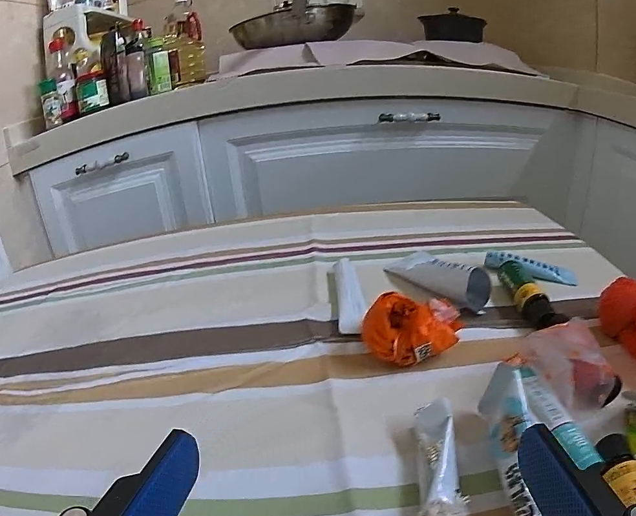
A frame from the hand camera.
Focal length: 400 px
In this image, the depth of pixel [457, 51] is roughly 75.4 cm.
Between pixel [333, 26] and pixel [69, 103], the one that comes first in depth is pixel [69, 103].
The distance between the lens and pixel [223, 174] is 74.1 cm.
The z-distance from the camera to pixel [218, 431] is 19.4 cm.
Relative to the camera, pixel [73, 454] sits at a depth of 18.0 cm.
